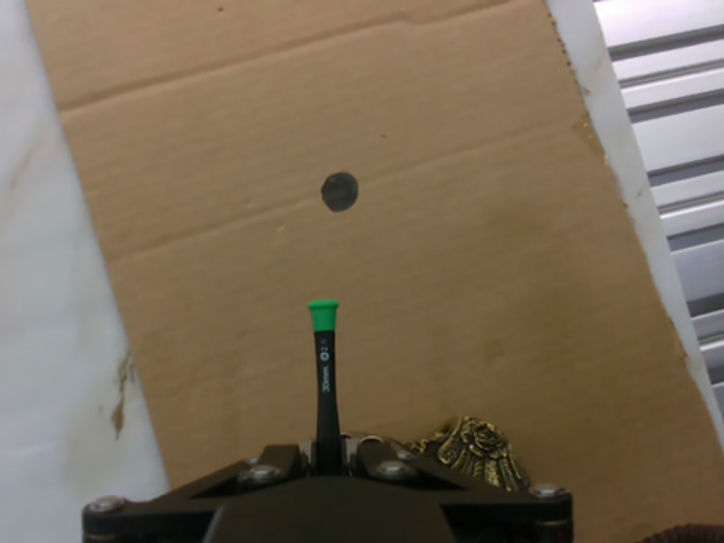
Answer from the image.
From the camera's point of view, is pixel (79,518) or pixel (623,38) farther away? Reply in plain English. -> When pixel (623,38) and pixel (79,518) are compared by camera distance, the farther is pixel (623,38).
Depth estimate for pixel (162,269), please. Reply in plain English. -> The estimated depth of pixel (162,269) from the camera is 36.6 centimetres.
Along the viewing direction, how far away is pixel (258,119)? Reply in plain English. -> The camera sees pixel (258,119) at a depth of 38.2 centimetres.
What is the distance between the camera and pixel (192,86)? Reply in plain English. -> In this image, the depth of pixel (192,86) is roughly 38.0 centimetres.
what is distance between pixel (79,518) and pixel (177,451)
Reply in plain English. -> The distance separating pixel (79,518) and pixel (177,451) is roughly 5.9 centimetres.
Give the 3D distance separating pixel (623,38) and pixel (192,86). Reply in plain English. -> The distance from pixel (623,38) to pixel (192,86) is 26.2 centimetres.
